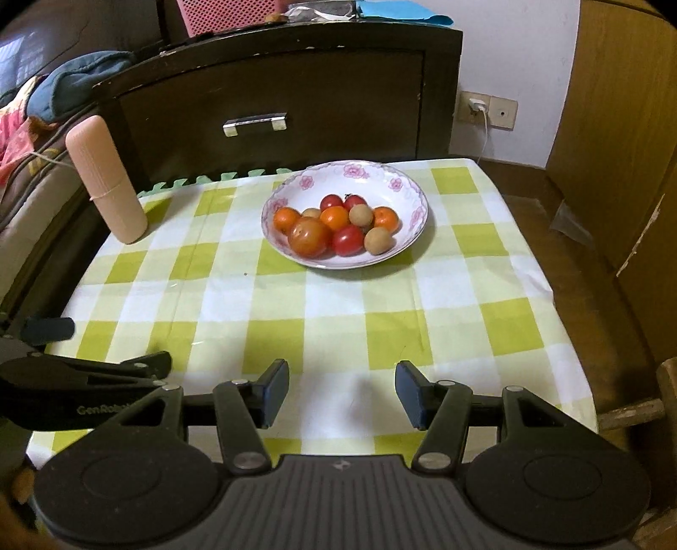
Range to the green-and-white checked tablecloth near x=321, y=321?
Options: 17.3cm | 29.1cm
29.1cm

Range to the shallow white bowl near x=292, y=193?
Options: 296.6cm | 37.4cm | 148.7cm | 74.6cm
37.4cm

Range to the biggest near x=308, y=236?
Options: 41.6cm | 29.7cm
29.7cm

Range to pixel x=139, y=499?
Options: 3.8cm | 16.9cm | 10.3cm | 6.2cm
3.8cm

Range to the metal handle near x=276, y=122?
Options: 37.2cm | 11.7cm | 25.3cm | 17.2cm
37.2cm

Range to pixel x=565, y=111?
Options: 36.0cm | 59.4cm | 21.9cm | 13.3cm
59.4cm

